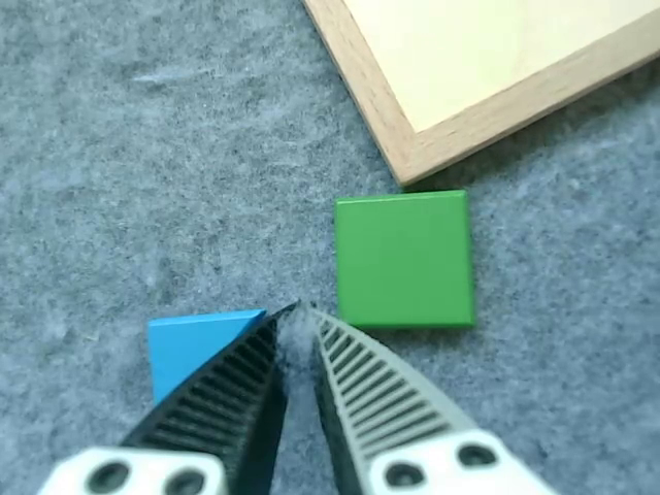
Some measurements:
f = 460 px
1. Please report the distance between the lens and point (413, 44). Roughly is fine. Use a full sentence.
Point (413, 44) is at a depth of 13cm.
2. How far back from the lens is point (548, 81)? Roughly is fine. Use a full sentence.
Along the camera's viewing axis, point (548, 81) is 12cm out.
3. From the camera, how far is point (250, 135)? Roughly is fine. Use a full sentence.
The distance between the lens and point (250, 135) is 14cm.
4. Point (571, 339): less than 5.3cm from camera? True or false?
False
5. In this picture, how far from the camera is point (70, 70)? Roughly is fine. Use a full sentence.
Point (70, 70) has a depth from the camera of 15cm.
